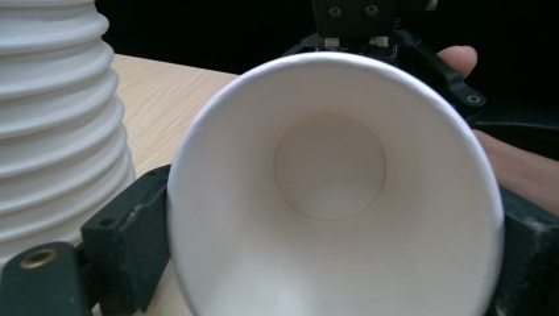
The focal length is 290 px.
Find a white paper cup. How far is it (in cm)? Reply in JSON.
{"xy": [330, 198], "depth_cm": 11.7}
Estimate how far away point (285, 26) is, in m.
0.583
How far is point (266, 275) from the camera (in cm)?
9.3
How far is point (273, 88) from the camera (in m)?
0.075
